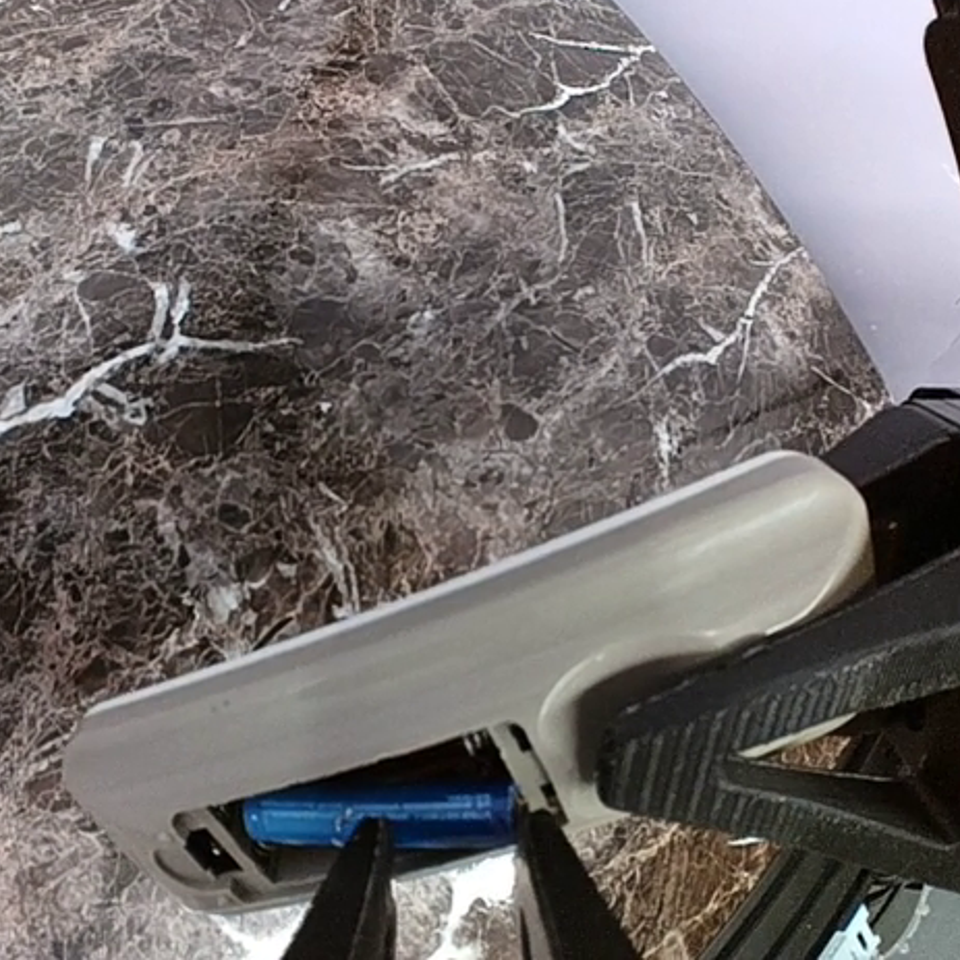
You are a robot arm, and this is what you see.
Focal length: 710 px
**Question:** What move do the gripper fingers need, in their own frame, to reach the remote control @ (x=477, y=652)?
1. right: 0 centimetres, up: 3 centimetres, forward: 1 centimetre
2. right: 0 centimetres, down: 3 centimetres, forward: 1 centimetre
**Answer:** 1

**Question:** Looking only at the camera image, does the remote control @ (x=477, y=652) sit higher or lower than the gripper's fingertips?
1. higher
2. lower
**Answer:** 1

